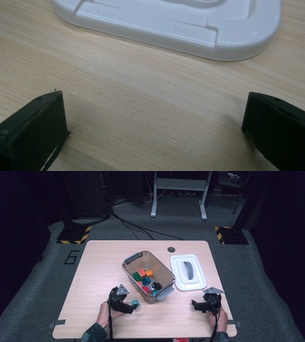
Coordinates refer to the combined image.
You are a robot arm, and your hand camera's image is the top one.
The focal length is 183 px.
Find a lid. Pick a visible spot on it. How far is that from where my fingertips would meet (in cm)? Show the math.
Where the fingertips would meet: pixel (151, 96), depth ≈ 11.2 cm
Lid: pixel (170, 19), depth ≈ 12.2 cm
Ahead = object depth − fingertip depth = 12.2 − 11.2 = 1.0 cm
Right of the fingertips ≈ 1.3 cm
Down from the fingertips ≈ -5.1 cm
Straight-line distance = √(ahead² + right² + down²) = √(1.0² + 1.3² + (-5.1)²) = 5.4 cm
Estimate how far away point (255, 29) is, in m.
0.112
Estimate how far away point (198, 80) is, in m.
0.110
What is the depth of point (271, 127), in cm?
6.8
